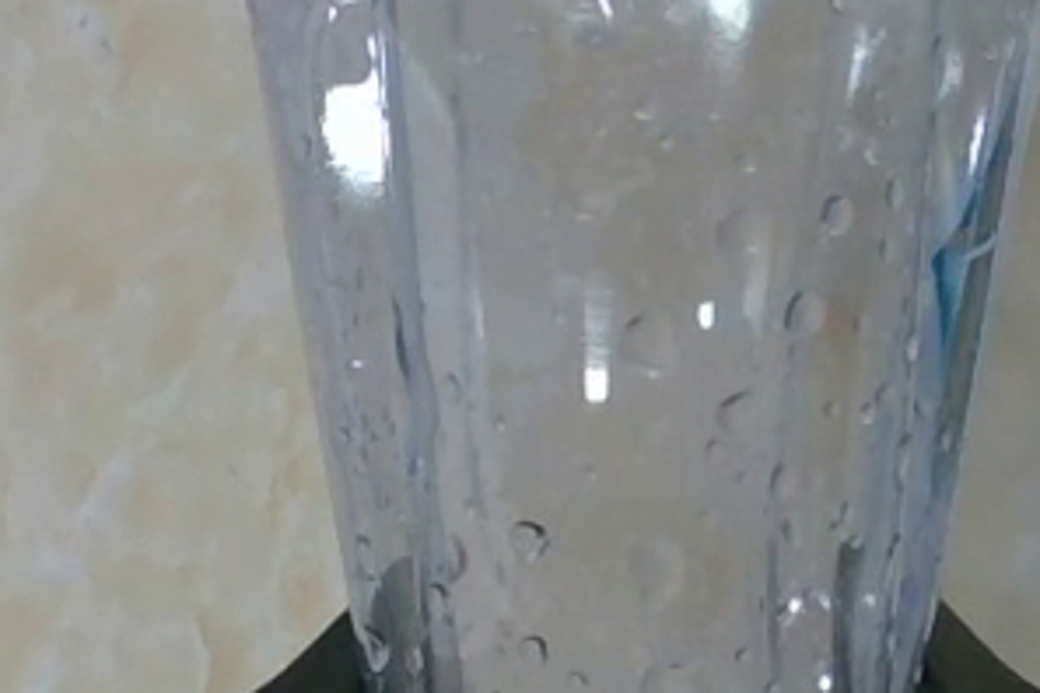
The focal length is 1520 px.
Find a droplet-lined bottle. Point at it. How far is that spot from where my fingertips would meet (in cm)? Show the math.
Where the fingertips would meet: at (647, 586), depth ≈ 14.9 cm
Droplet-lined bottle: at (649, 71), depth ≈ 8.2 cm
Forward = object depth − fingertip depth = 8.2 − 14.9 = -6.7 cm
Right of the fingertips ≈ 0.0 cm
Down from the fingertips ≈ -3.6 cm
Straight-line distance = √(forward² + right² + down²) = √((-6.7)² + 0.0² + (-3.6)²) = 7.6 cm
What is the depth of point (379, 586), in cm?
9.9
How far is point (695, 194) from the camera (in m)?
0.084
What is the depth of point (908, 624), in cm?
10.3
